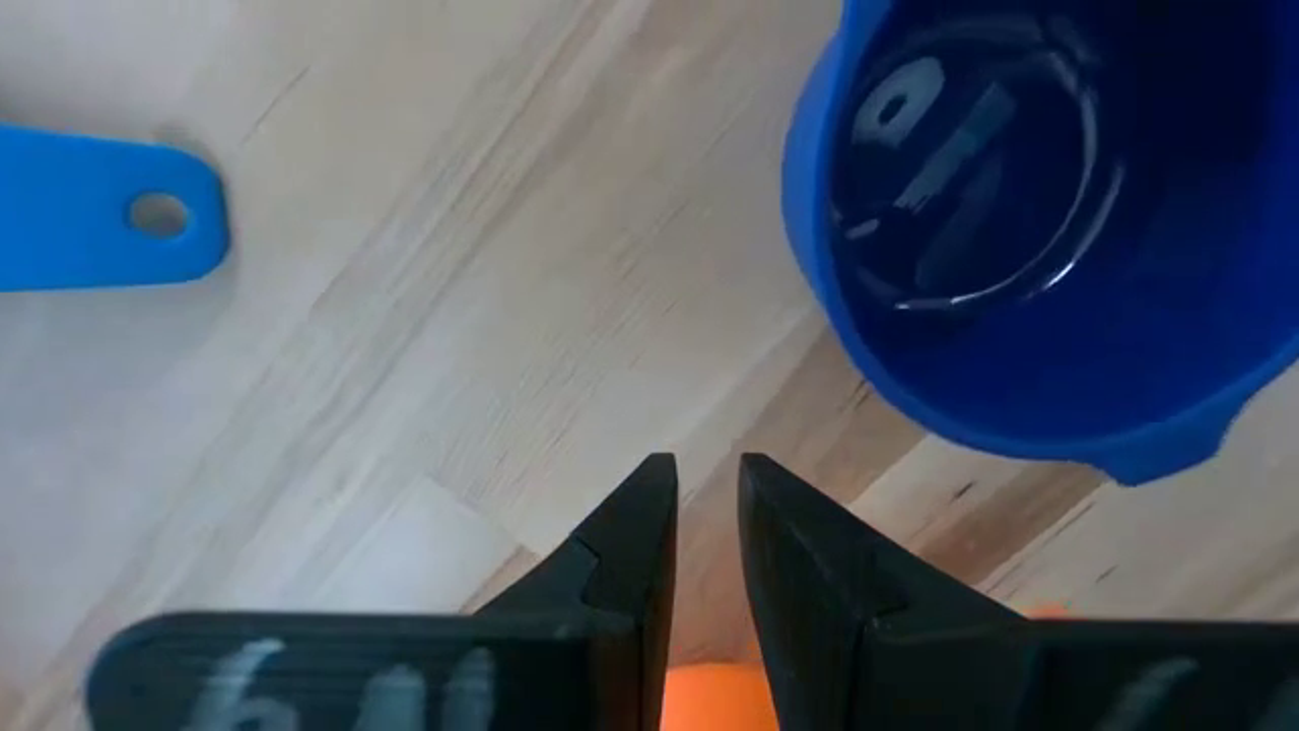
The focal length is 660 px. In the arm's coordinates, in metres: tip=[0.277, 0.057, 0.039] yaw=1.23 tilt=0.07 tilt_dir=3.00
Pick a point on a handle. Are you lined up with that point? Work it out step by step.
Handle: pixel (110, 204)
Going straight down, the gripper lands at: (699, 389)
Gap right in the picture ≈ -0.123 m
Gap up in the picture ≈ 0.045 m
Picture right, in the arm's axes = (cos(yaw), sin(yaw)) = (cos(1.23), sin(1.23)) = (0.334, 0.942)
Picture up, in the arm's axes = (-sin(yaw), cos(yaw)) = (-0.942, 0.334)
Move = gap right × picture right + gap up × picture up = -0.123 × (0.334, 0.942) + 0.045 × (-0.942, 0.334) = (-0.083, -0.101) m
Target = tip + move = (0.277, 0.057) + (-0.083, -0.101) = (0.194, -0.044) m
Length of the move = √((-0.083)² + (-0.101)²) = 0.131 m
Lined up (within 0.02 m)? 0.131 ≥ 0.02, so no
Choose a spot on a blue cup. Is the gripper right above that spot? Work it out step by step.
Blue cup: pixel (1044, 143)
Going straight down, the gripper lands at: (699, 389)
Gap right in the picture ≈ 0.072 m
Gap up in the picture ≈ 0.056 m
Picture right, in the arm's axes = (cos(yaw), sin(yaw)) = (cos(1.23), sin(1.23)) = (0.334, 0.942)
Picture up, in the arm's axes = (-sin(yaw), cos(yaw)) = (-0.942, 0.334)
Move = gap right × picture right + gap up × picture up = 0.072 × (0.334, 0.942) + 0.056 × (-0.942, 0.334) = (-0.029, 0.087) m
Target = tip + move = (0.277, 0.057) + (-0.029, 0.087) = (0.248, 0.144) m
Length of the move = √((-0.029)² + 0.087²) = 0.092 m
Lined up (within 0.02 m)? 0.092 ≥ 0.02, so no
